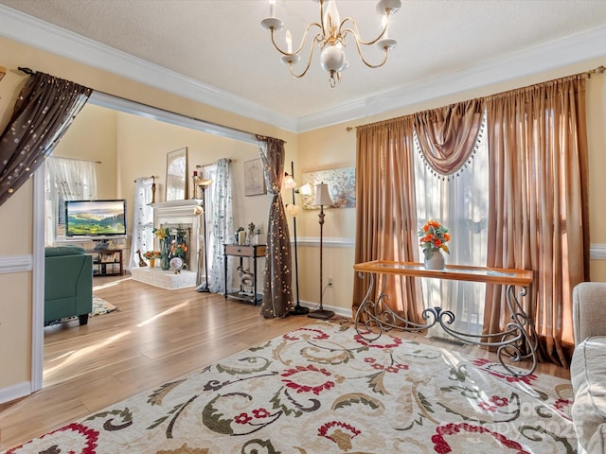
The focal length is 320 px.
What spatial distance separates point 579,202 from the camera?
2.50 meters

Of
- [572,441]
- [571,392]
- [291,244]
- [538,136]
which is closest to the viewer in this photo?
[572,441]

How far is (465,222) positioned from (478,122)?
3.17 feet

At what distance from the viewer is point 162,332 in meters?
3.44

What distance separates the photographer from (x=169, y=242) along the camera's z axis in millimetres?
6613

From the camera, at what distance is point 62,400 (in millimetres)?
2115

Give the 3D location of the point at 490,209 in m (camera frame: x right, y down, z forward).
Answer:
(1.72, -0.16, 2.91)

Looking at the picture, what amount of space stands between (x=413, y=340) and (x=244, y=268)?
2.99 meters

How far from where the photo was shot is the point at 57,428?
5.90ft

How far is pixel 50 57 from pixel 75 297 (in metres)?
2.53

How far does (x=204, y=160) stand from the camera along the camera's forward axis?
5.97 m

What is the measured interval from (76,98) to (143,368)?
7.13 feet

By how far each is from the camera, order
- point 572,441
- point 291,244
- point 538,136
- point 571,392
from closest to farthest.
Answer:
point 572,441 < point 571,392 < point 538,136 < point 291,244

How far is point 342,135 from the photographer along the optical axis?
4105 millimetres

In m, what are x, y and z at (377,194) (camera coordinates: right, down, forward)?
(0.86, -0.38, 3.65)

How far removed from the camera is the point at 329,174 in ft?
13.8

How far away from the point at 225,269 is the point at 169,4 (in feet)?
12.0

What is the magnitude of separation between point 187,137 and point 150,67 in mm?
3591

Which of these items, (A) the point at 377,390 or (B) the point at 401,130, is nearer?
(A) the point at 377,390

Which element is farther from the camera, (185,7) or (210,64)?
(210,64)

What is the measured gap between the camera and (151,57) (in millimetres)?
2785

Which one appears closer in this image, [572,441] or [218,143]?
[572,441]

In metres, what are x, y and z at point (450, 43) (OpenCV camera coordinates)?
(1.22, -1.53, 2.63)
